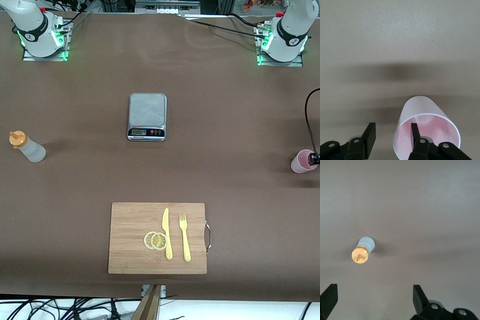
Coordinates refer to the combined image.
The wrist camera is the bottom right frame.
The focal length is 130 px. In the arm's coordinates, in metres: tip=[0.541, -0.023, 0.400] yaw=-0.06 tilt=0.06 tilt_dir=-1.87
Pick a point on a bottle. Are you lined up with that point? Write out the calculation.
Bottle: at (363, 250)
Going straight down, the gripper lands at: (382, 238)
Gap right in the picture ≈ -0.056 m
Gap up in the picture ≈ -0.014 m
Picture right, in the arm's axes = (cos(yaw), sin(yaw)) = (cos(-0.06), sin(-0.06)) = (0.998, -0.060)
Picture up, in the arm's axes = (-sin(yaw), cos(yaw)) = (0.060, 0.998)
Move = gap right × picture right + gap up × picture up = -0.056 × (0.998, -0.060) + (-0.014) × (0.060, 0.998) = (-0.057, -0.011) m
Goal = tip + move = (0.541, -0.023) + (-0.057, -0.011) = (0.484, -0.034) m
Length of the move = √((-0.057)² + (-0.011)²) = 0.058 m
Lined up (within 0.02 m)? 0.058 ≥ 0.02, so no
